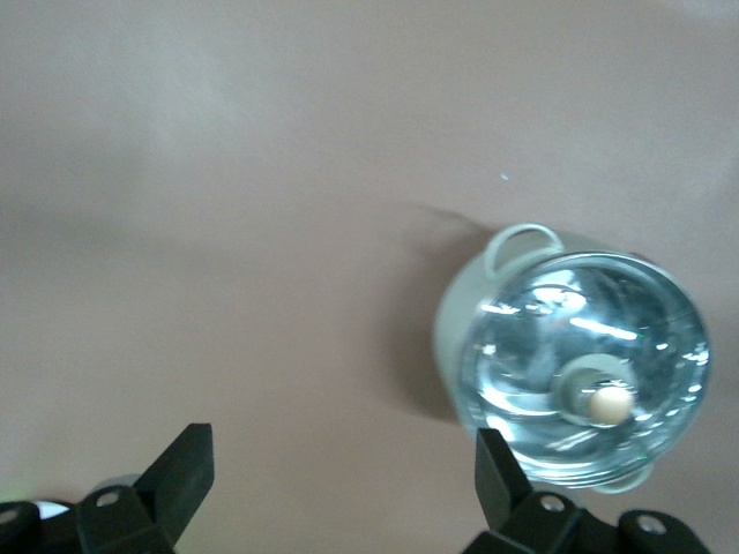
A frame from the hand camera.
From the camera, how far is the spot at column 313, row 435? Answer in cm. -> The camera is 59 cm from the spot at column 313, row 435.
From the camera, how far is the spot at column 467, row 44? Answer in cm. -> The camera is 48 cm from the spot at column 467, row 44.
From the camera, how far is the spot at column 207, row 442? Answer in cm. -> The camera is 15 cm from the spot at column 207, row 442.
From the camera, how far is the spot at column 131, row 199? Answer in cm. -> The camera is 52 cm from the spot at column 131, row 199.
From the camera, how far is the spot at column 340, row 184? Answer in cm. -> The camera is 51 cm from the spot at column 340, row 184.
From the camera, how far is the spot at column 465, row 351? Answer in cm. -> The camera is 41 cm from the spot at column 465, row 351.
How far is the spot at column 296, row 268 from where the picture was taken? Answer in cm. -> 53 cm, roughly.
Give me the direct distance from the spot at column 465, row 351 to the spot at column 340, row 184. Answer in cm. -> It comes to 24 cm.
